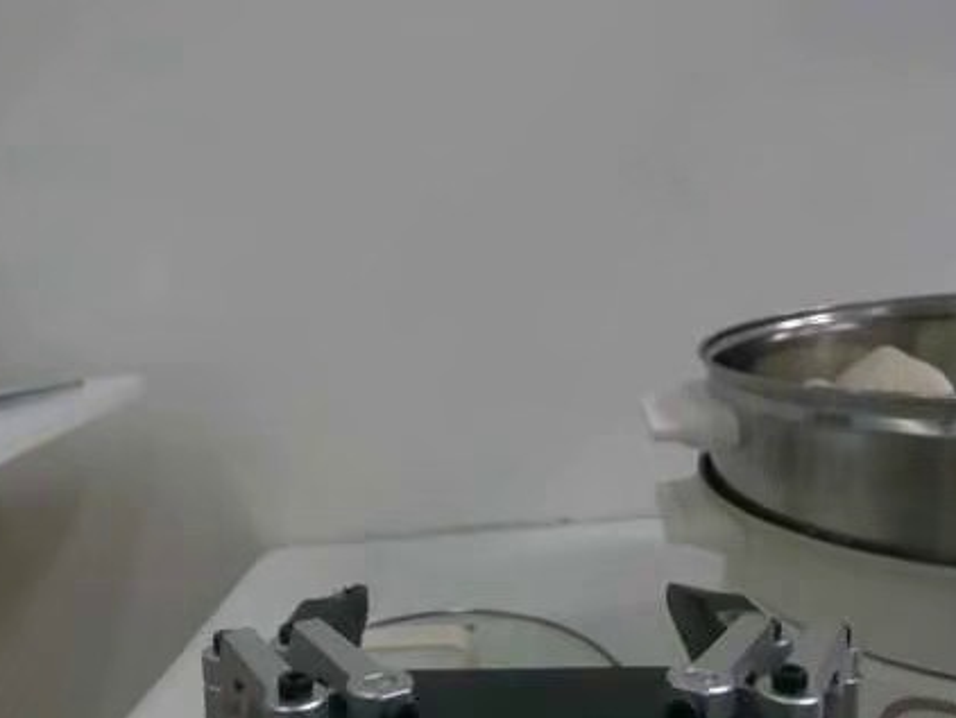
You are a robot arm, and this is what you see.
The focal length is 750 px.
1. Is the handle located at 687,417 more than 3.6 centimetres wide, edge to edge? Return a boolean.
True
